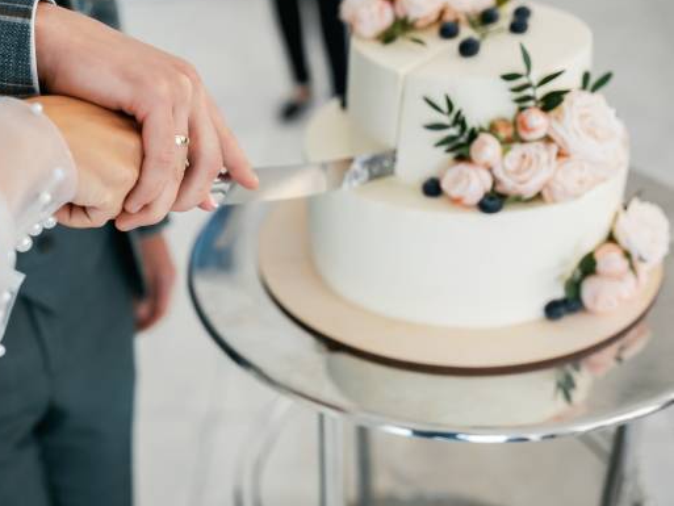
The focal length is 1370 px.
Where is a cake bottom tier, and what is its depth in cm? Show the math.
Position in the image: (447, 245)
Edge pixels: (310, 229), (578, 260)
Apparent size = sqrt((578 - 310)**2 + (260 - 229)**2) = 270 px
Physical size ~ 19.8 cm
Distance = focal length * physical size / apparent size = 1370 * 19.8 / 270 = 100.5 cm
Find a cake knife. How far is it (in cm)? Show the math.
Position in the image: (306, 179)
Edge pixels: (212, 195), (396, 163)
Apparent size = sqrt((396 - 212)**2 + (195 - 163)**2) = 187 px
Physical size ~ 13.4 cm
Distance = focal length * physical size / apparent size = 1370 * 13.4 / 187 = 98.2 cm
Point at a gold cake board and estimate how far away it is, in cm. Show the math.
Position in the image: (415, 338)
Edge pixels: (262, 279), (624, 334)
Apparent size = sqrt((624 - 262)**2 + (334 - 279)**2) = 366 px
Physical size ~ 27.1 cm
Distance = focal length * physical size / apparent size = 1370 * 27.1 / 366 = 101.4 cm
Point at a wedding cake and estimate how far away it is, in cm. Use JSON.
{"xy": [477, 159], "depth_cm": 96.8}
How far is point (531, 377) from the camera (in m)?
0.971
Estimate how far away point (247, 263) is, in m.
1.129
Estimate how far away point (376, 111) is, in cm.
103.1
